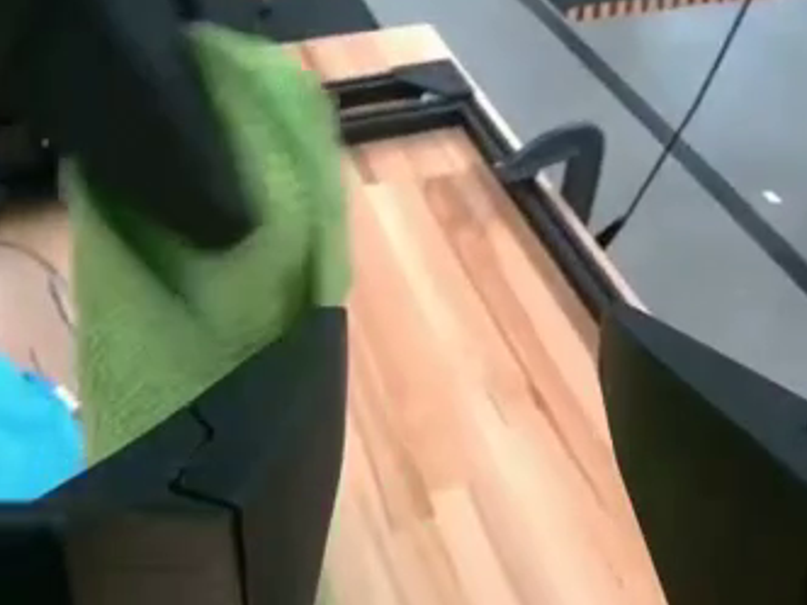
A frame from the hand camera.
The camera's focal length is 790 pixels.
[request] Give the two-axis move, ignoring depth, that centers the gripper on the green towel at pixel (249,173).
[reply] Left by 31 mm, up by 23 mm
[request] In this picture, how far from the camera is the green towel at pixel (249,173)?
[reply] 102 mm
